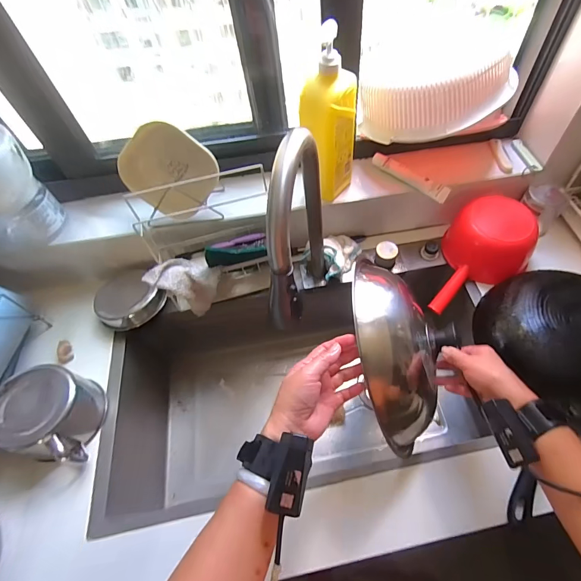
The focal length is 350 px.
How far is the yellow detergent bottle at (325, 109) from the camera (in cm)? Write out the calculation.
Endpoints: (332, 18), (322, 202)
Actual size ≈ 32.1 cm
Size in the image = √((332 - 322)² + (202 - 18)²) = 184 px
Distance from the camera = focal length × actual size / size in the image = 350 × 32.1 / 184 = 61.1 cm
